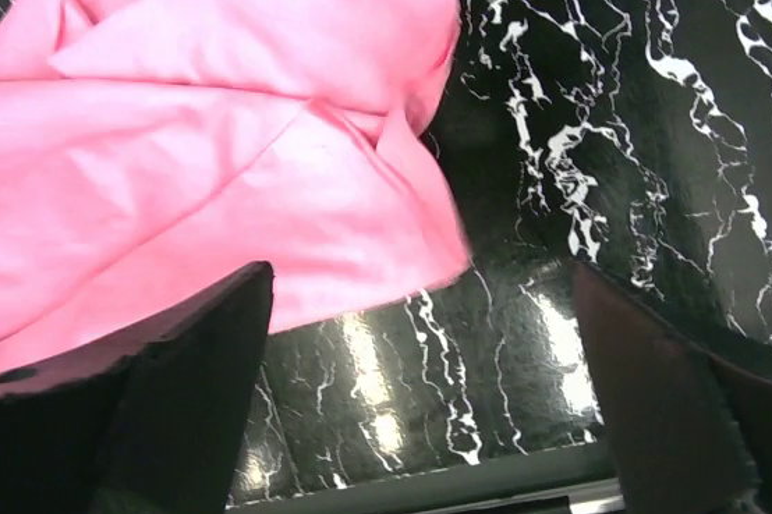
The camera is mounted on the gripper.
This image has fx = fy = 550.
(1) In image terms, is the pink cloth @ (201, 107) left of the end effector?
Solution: Yes.
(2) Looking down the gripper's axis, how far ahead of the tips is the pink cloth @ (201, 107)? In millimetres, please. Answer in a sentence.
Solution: The approach-axis offset between the TCP and the pink cloth @ (201, 107) is 221mm.
